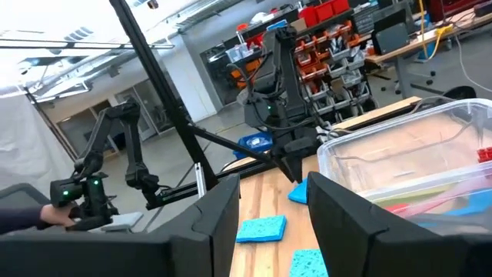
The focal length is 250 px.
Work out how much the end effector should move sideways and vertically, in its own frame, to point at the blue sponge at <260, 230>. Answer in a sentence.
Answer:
The alignment correction needed for the blue sponge at <260, 230> in the tool frame is 17 millimeters to the right and 308 millimeters down.
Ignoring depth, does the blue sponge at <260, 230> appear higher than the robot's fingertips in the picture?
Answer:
No.
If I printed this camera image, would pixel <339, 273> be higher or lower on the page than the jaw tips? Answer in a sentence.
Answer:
In the camera image, pixel <339, 273> appears lower than the jaw tips.
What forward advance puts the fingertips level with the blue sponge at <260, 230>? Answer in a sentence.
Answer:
The approach-axis offset between the TCP and the blue sponge at <260, 230> is 326 millimeters.
